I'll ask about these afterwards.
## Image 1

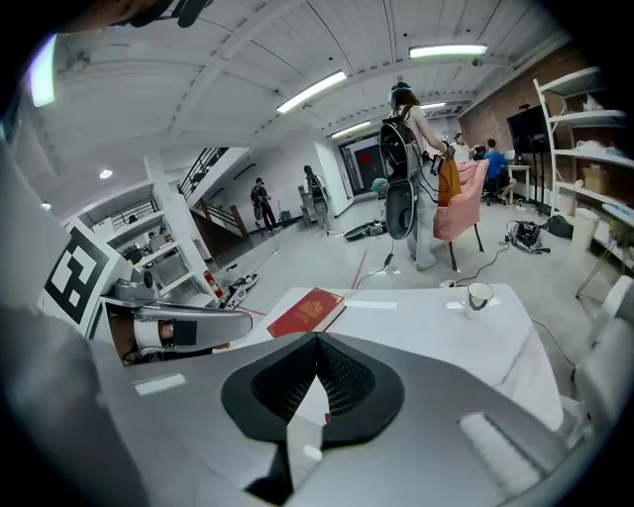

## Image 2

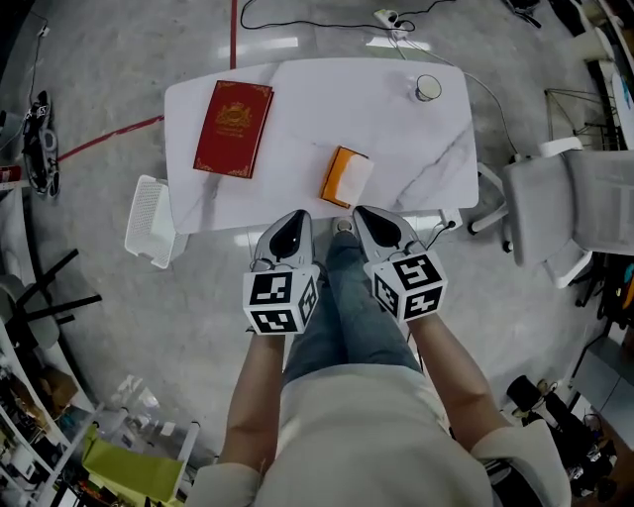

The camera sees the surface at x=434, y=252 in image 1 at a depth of one hundred thirty-three centimetres.
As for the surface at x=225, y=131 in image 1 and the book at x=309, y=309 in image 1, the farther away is the surface at x=225, y=131 in image 1.
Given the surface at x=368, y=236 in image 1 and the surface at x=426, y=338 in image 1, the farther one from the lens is the surface at x=368, y=236 in image 1.
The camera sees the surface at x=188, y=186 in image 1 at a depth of four hundred ninety-seven centimetres.
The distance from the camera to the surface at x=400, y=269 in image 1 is one hundred thirty centimetres.
